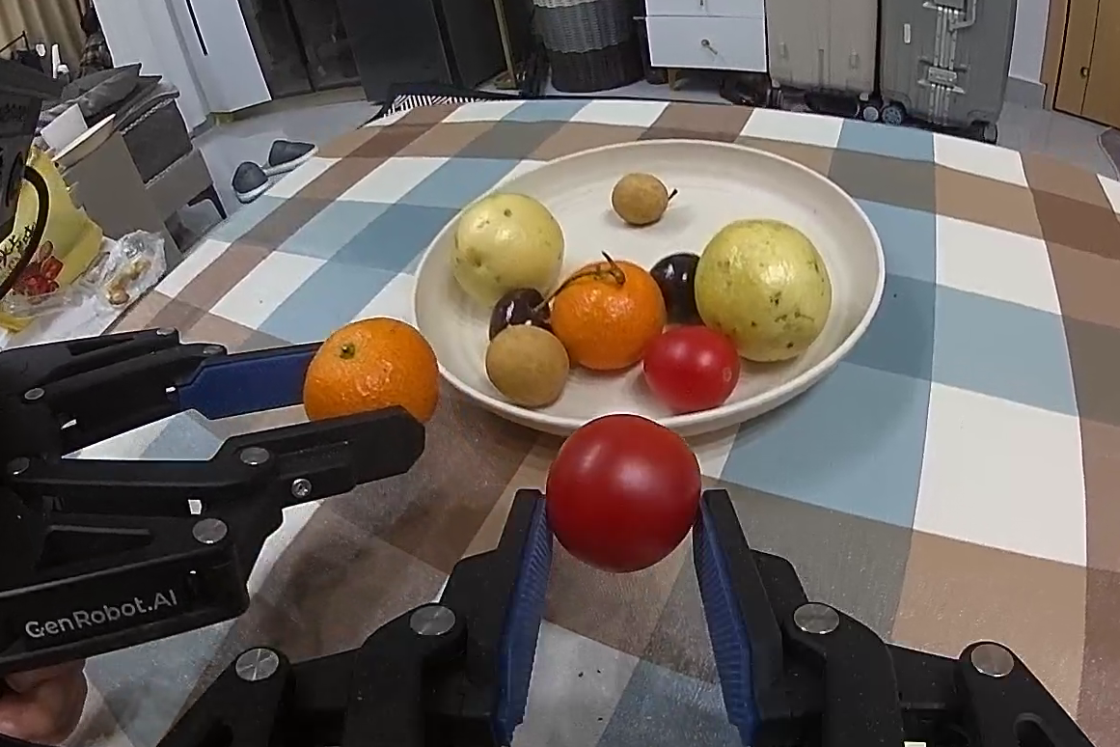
distant one of the red tomato located at 621,491, the white plate ... the white plate
the green-yellow fruit located at 761,283 width estimate ... 5.4 cm
